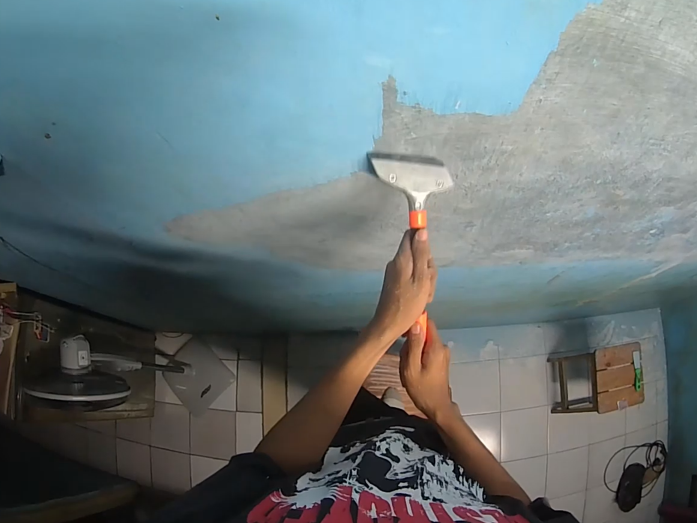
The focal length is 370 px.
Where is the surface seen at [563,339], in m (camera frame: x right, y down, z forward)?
(1.224, 0.445, 1.814)

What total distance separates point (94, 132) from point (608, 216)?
873 mm

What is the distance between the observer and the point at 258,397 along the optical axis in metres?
1.863

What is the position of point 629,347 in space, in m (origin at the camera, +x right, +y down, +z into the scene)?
(1.322, 0.406, 1.330)

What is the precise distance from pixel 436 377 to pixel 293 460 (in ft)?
0.716

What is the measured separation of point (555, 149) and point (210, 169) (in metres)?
0.464

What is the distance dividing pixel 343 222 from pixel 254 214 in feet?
0.512

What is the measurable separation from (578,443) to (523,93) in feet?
6.937

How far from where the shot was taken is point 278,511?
0.247m

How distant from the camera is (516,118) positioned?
0.367 meters

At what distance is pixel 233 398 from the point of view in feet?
6.026

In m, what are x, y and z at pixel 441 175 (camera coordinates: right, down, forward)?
(0.117, -0.107, 0.449)

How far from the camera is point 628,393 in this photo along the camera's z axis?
48.47 inches

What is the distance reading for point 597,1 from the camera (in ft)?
0.653

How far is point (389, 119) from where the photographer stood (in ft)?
1.262

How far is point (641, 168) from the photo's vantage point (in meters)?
0.431

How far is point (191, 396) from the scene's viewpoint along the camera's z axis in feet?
5.983

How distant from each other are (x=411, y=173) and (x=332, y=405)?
0.301m
